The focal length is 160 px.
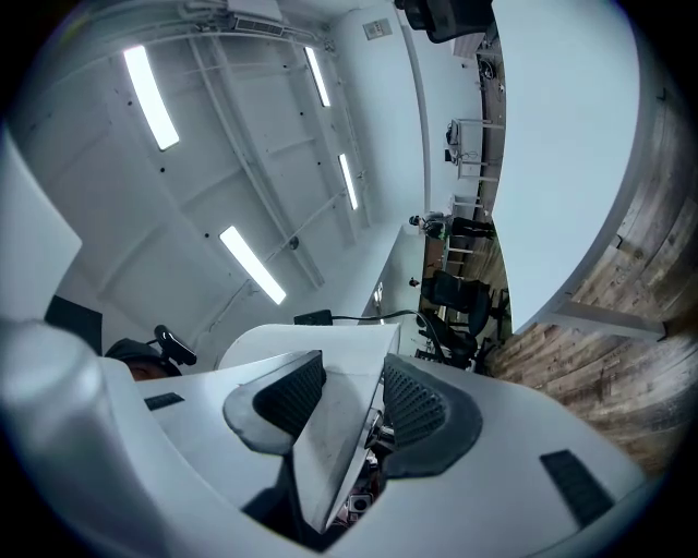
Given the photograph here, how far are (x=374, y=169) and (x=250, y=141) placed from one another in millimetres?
3210

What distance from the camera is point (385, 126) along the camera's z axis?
306.7cm

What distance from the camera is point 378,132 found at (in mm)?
3220

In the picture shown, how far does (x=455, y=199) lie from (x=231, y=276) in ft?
17.280

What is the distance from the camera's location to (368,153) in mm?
3719

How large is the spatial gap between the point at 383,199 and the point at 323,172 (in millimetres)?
2048

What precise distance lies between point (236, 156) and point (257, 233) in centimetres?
124.1

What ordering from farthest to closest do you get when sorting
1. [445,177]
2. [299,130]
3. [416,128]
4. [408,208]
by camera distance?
[408,208], [445,177], [416,128], [299,130]

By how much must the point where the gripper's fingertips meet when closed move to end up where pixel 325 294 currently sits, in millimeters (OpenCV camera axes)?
(-570, 416, 3629)

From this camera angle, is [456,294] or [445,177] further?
[445,177]

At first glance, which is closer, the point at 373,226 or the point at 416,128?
the point at 416,128

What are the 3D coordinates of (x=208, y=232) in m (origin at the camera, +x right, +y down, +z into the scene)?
(-1.921, -0.567, 1.794)

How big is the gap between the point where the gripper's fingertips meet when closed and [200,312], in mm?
2798

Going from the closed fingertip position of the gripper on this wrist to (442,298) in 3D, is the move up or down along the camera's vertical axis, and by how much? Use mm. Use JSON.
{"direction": "down", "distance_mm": 245}

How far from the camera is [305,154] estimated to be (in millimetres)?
2792

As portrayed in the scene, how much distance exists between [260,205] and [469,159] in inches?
173.13

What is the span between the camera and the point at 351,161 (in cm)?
368.8

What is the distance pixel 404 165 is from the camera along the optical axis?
3.636 metres

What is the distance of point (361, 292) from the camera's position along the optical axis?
11.838 feet

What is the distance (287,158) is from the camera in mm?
2498

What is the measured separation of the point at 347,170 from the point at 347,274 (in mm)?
2328

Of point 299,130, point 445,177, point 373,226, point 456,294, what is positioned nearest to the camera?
point 456,294

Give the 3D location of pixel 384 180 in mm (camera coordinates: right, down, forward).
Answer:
(934, -2607, 4153)

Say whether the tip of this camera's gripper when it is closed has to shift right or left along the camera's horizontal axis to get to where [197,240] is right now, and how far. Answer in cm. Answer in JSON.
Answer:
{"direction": "left", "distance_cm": 200.2}

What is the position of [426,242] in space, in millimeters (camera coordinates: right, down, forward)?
(2481, -1041, 5030)

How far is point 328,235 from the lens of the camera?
13.156 ft

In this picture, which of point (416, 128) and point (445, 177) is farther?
point (445, 177)
